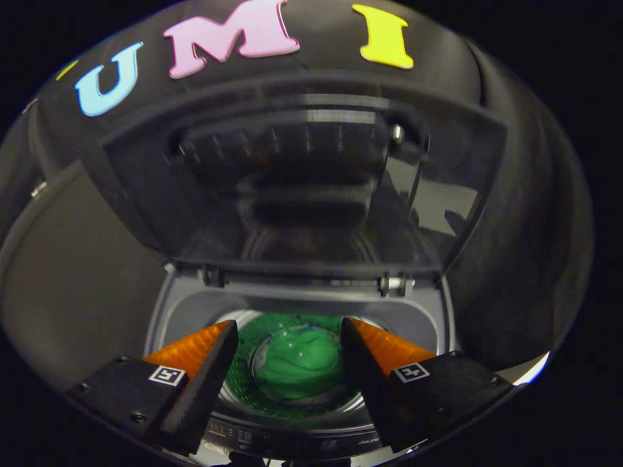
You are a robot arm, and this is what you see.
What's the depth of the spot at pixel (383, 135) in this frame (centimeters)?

14.1

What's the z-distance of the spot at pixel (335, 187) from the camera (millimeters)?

179

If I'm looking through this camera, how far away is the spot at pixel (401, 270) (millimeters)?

255

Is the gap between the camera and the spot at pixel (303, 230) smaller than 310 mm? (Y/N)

Y.

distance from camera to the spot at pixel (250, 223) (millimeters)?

216

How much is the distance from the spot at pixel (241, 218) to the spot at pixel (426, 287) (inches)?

10.8

